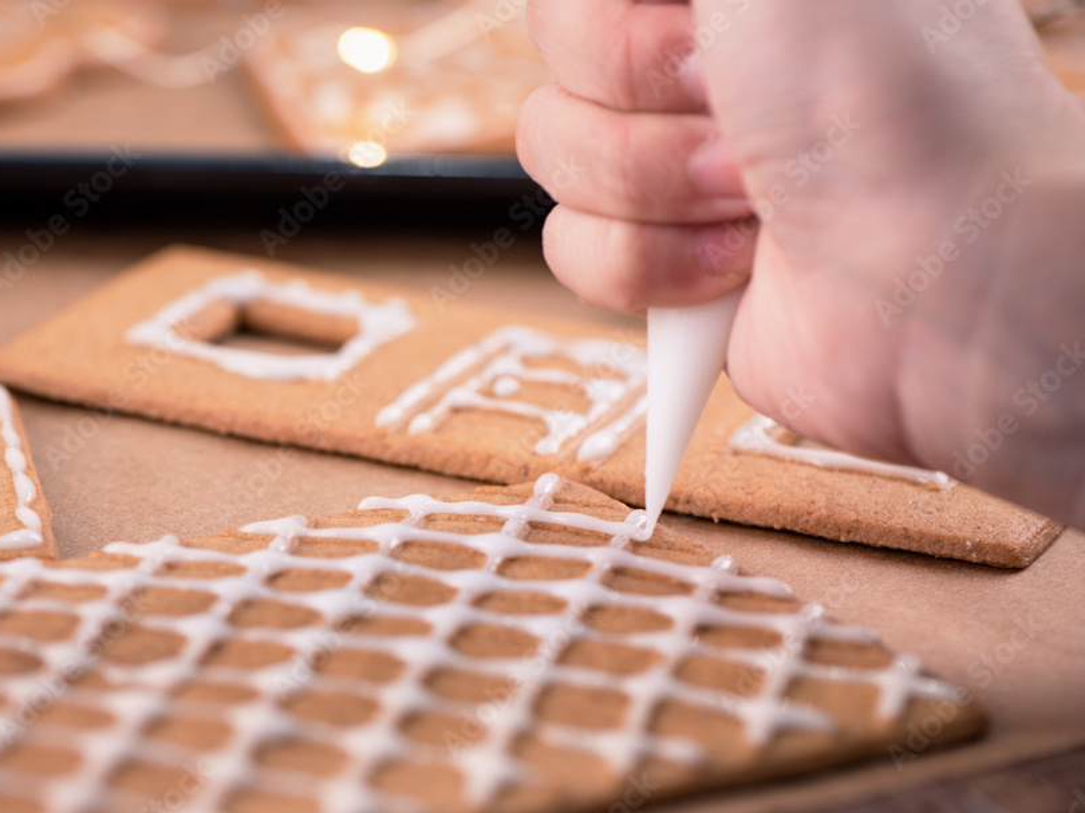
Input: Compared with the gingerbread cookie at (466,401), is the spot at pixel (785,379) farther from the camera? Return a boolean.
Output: False
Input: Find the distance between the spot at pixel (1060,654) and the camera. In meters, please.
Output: About 0.232 m.
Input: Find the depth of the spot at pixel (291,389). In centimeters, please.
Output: About 28.5 cm.
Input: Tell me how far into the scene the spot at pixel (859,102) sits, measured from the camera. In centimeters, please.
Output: About 21.2 cm.
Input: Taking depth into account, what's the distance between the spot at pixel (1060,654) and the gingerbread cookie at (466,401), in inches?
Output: About 3.4 in.
